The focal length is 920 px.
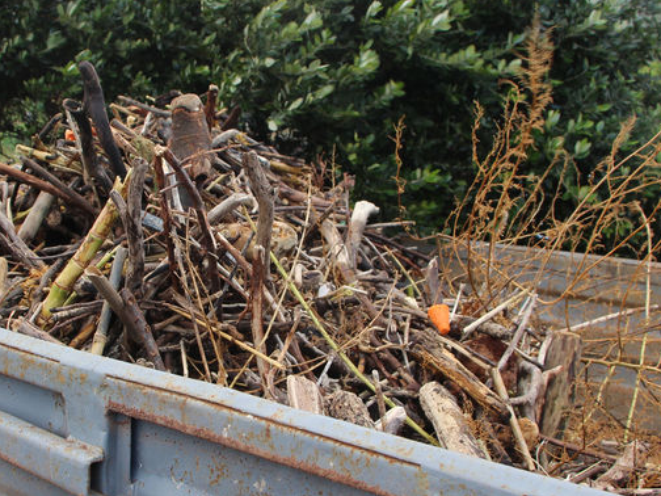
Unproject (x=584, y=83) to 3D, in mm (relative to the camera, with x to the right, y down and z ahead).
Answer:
(1641, -1073, 6189)

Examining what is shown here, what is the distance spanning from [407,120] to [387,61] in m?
0.40

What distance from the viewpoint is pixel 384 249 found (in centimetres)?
376

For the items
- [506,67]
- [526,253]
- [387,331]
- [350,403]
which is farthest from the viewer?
[506,67]

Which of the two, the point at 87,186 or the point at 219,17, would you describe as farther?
the point at 219,17

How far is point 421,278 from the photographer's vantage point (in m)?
3.69

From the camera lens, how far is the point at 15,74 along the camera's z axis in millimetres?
6355

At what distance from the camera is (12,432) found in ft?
6.02

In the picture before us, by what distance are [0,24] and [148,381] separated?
5.32 metres

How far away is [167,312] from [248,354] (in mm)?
286

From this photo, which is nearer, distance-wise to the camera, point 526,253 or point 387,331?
point 387,331

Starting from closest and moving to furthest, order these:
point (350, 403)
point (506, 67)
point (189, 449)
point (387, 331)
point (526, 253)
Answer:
point (189, 449) → point (350, 403) → point (387, 331) → point (526, 253) → point (506, 67)

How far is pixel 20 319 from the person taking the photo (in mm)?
2574

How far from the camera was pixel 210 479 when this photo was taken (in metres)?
1.61

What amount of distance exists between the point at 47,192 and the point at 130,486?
1792mm

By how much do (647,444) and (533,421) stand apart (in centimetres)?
53

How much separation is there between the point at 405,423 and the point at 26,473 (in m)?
1.06

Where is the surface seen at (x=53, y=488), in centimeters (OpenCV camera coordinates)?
(-57, 49, 182)

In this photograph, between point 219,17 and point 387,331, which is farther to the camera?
point 219,17

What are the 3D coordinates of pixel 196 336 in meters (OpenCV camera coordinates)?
(-0.38, 0.25, 2.59)

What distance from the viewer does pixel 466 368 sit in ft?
9.57

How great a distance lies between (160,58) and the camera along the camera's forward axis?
6298 mm

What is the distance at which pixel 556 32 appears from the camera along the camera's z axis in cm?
620
